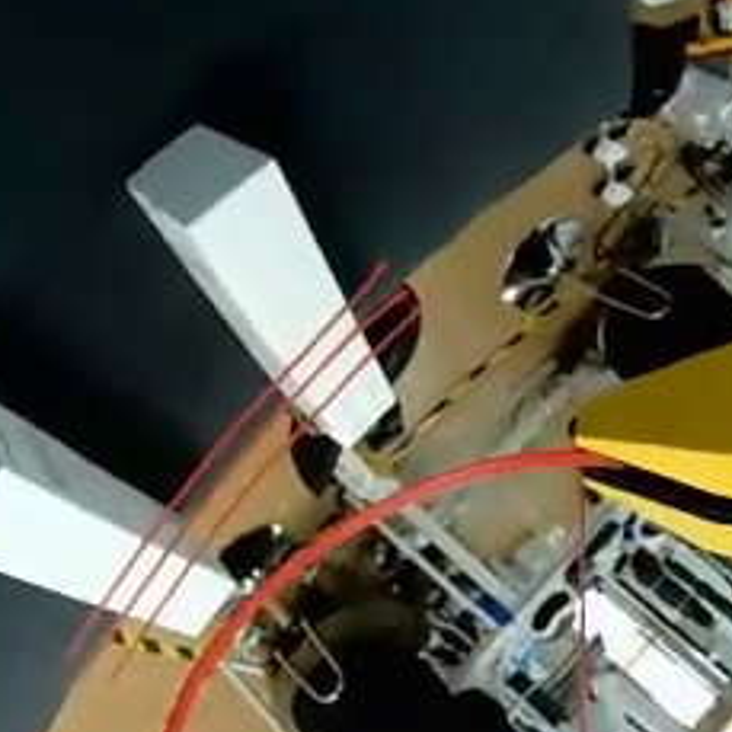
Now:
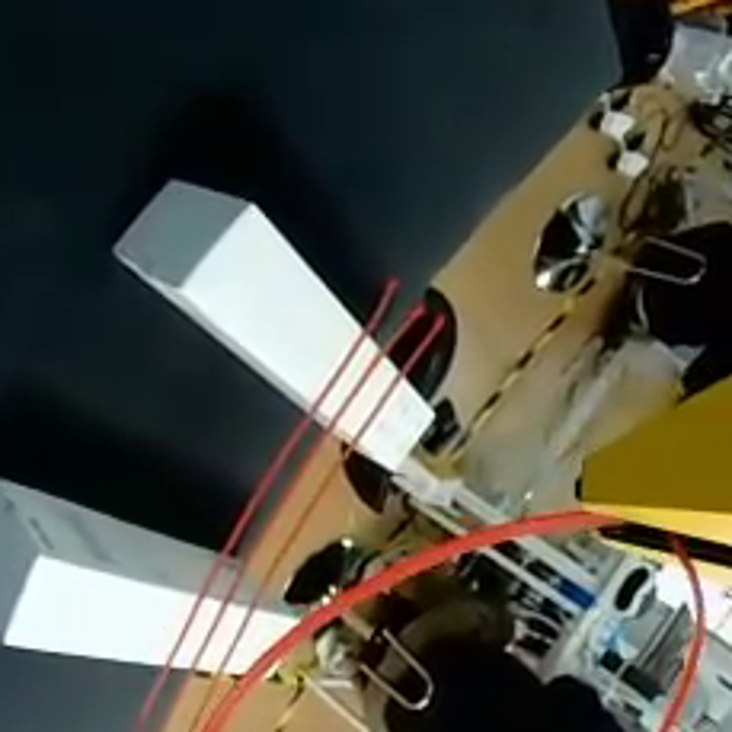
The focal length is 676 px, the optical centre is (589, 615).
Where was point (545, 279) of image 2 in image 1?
[511, 294]
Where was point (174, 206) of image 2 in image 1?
[195, 149]
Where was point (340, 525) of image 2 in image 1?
[273, 509]
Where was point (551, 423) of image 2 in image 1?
[493, 438]
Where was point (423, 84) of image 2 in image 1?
[445, 80]
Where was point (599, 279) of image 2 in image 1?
[563, 302]
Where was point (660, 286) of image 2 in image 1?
[622, 316]
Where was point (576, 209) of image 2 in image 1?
[554, 230]
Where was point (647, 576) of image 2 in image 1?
[567, 601]
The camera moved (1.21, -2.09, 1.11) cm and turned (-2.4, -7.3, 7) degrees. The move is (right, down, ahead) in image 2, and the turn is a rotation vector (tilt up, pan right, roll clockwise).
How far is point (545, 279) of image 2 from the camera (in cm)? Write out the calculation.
Match in image 1: (511, 294)
Lens distortion: too large to triangulate
Depth ≈ 201.8 cm
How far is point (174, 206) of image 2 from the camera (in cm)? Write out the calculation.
Match in image 1: (195, 149)
Lens distortion: too large to triangulate
Depth ≈ 29.1 cm
